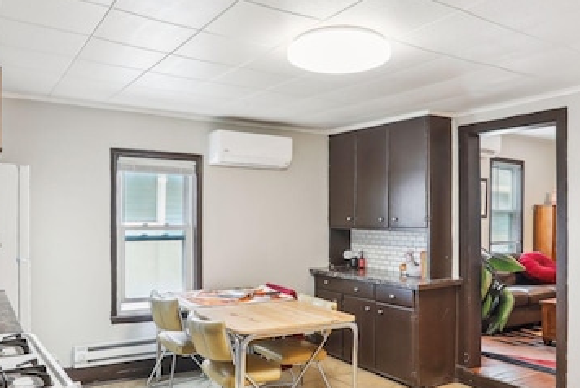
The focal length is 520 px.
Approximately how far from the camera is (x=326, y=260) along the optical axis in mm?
5629

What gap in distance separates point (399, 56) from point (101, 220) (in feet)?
9.16

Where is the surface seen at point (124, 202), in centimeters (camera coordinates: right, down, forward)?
(-146, 9, 462)

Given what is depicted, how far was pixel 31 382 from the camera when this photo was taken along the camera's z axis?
1.37 metres

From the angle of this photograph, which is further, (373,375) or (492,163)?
(492,163)

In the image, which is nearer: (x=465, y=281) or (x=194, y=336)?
(x=194, y=336)

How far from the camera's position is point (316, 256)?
18.2ft

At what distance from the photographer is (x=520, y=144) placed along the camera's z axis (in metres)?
7.28

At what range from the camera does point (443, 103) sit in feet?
13.9

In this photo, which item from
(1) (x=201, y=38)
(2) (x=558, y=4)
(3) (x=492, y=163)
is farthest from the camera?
(3) (x=492, y=163)

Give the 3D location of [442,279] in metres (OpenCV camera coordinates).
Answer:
(1.32, 0.74, 4.48)

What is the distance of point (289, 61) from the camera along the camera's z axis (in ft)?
10.2

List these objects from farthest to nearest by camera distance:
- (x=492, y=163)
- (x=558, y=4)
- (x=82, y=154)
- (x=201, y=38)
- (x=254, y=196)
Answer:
(x=492, y=163) → (x=254, y=196) → (x=82, y=154) → (x=201, y=38) → (x=558, y=4)

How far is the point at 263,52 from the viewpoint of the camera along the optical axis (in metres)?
3.02

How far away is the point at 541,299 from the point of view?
20.0 ft

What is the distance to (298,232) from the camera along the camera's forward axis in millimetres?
5430

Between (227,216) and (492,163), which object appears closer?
(227,216)

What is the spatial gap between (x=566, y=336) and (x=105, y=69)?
143 inches

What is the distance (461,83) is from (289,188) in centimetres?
223

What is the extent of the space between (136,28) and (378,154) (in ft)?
9.50

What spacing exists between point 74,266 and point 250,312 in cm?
162

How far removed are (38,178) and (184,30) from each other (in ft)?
7.22

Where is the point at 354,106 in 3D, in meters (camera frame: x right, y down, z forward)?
(0.54, -0.72, 4.43)
